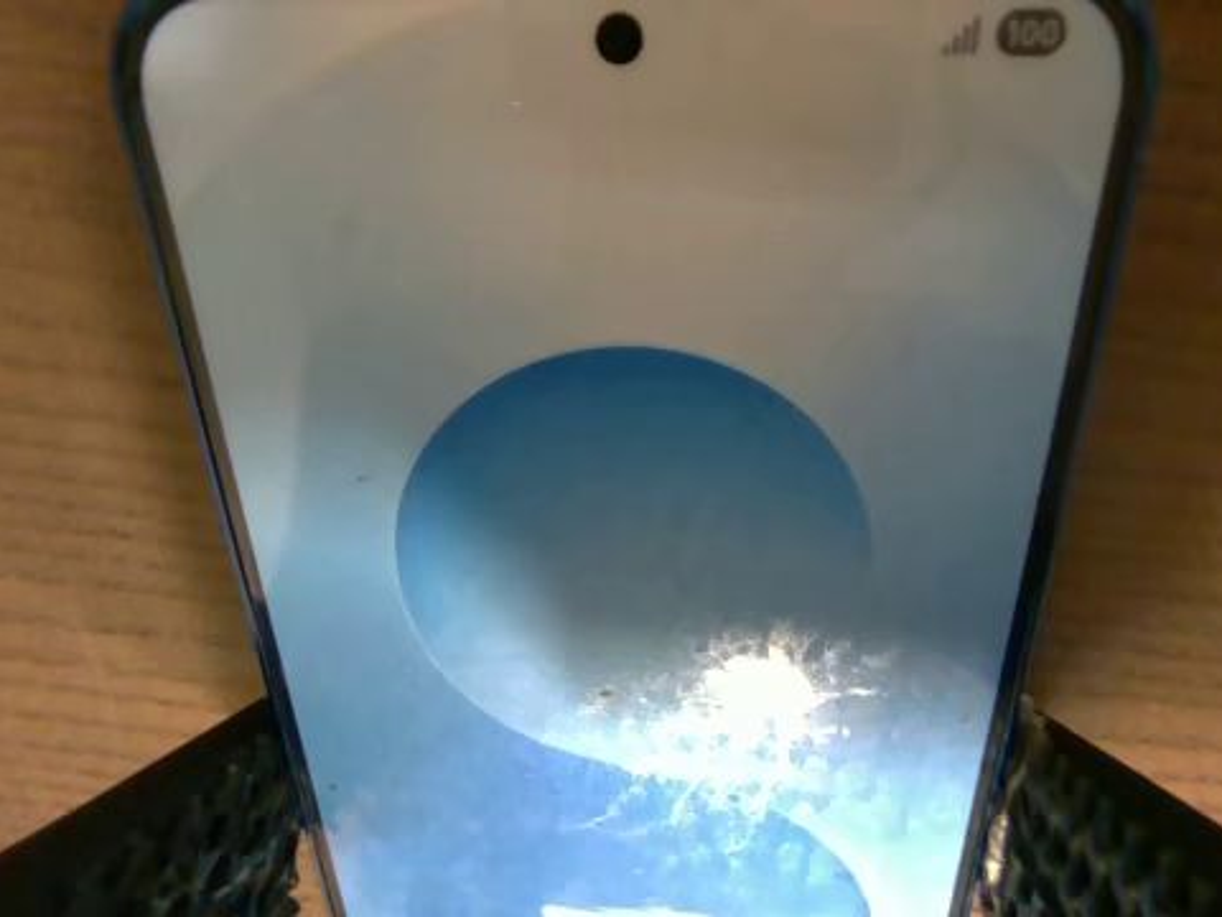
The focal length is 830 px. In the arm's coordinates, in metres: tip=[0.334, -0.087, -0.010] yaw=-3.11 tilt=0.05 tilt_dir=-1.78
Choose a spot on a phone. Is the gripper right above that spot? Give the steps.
Phone: at (637, 268)
Where the gripper would land: (645, 752)
Gap right in the picture: about -0.001 m
Gap up in the picture: about 0.057 m
Picture right, in the arm's axes = (cos(yaw), sin(yaw)) = (cos(-3.11), sin(-3.11)) = (-1.000, -0.032)
Picture up, in the arm's axes = (-sin(yaw), cos(yaw)) = (0.032, -1.000)
Move = gap right * picture right + gap up * picture up = -0.001 * (-1.000, -0.032) + 0.057 * (0.032, -1.000) = (0.003, -0.057) m
Goal = tip + move = (0.334, -0.087) + (0.003, -0.057) = (0.337, -0.144) m
Distance to move = sqrt(0.003^2 + (-0.057)^2) = 0.057 m
Lined up (within 0.02 m)? 0.057 >= 0.02, so no
